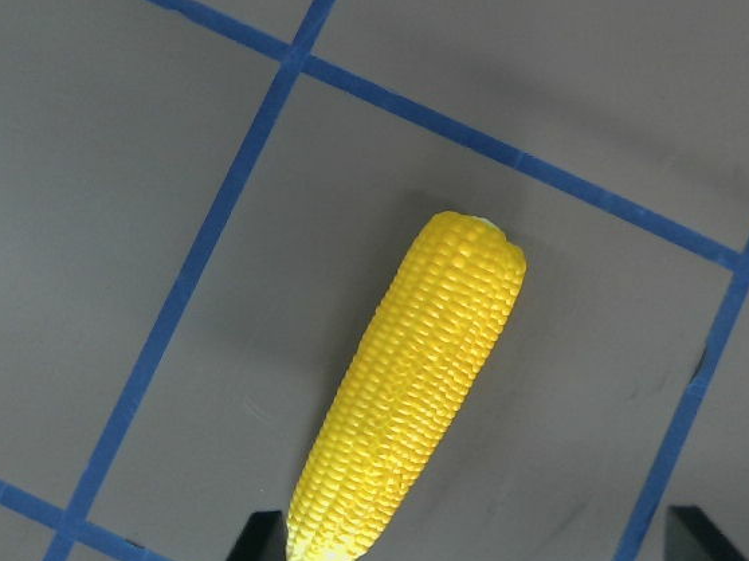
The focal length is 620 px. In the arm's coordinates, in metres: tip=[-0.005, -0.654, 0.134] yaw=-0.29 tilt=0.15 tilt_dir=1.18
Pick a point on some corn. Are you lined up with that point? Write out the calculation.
Corn: at (439, 318)
Where the gripper would land: (444, 436)
Offset right in the picture ≈ -0.004 m
Offset up in the picture ≈ 0.054 m
Picture right, in the arm's axes = (cos(yaw), sin(yaw)) = (cos(-0.29), sin(-0.29)) = (0.958, -0.286)
Picture up, in the arm's axes = (-sin(yaw), cos(yaw)) = (0.286, 0.958)
Move = offset right × picture right + offset up × picture up = -0.004 × (0.958, -0.286) + 0.054 × (0.286, 0.958) = (0.012, 0.053) m
New position = tip + move = (-0.005, -0.654) + (0.012, 0.053) = (0.007, -0.601) m
Length of the move = √(0.012² + 0.053²) = 0.054 m
Lined up (within 0.02 m)? 0.054 ≥ 0.02, so no
